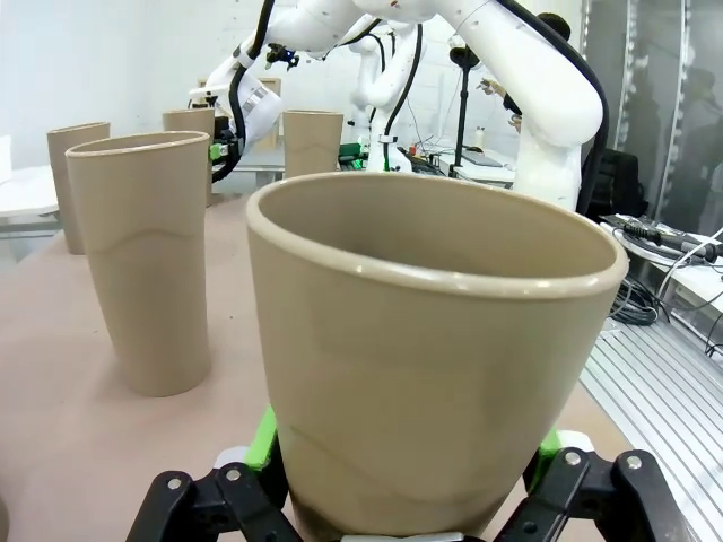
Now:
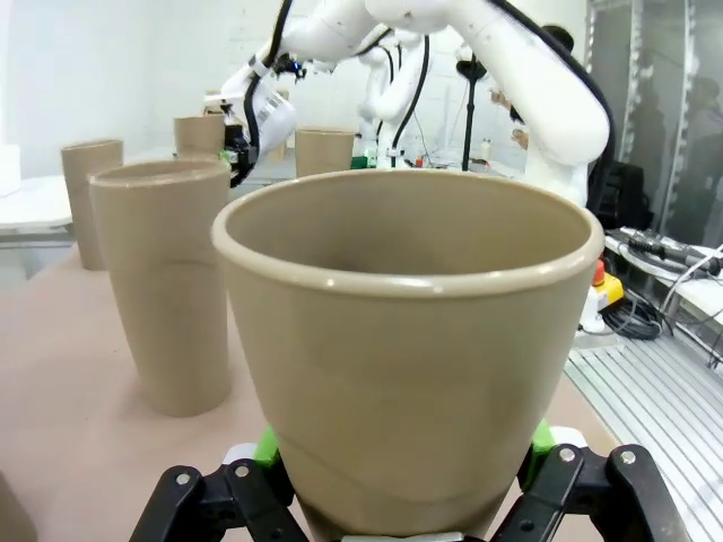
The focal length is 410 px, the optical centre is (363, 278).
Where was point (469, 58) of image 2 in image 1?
[463, 45]
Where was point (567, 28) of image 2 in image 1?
[564, 17]
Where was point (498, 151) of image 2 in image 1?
[492, 139]
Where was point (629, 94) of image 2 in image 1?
[624, 83]
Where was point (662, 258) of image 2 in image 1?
[658, 243]
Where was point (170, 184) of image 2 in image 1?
[144, 150]
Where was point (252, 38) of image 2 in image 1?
[244, 28]
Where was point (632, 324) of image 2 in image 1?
[627, 309]
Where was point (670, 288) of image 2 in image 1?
[666, 273]
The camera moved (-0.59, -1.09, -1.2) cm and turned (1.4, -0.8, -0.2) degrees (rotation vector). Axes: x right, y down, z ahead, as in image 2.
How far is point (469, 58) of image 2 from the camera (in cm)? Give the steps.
Same point in image 1: (463, 45)
Lens distortion: too large to triangulate
Estimated depth ≈ 171.3 cm
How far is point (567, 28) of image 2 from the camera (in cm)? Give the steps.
Same point in image 1: (564, 17)
Lens distortion: too large to triangulate
Estimated depth ≈ 292.9 cm
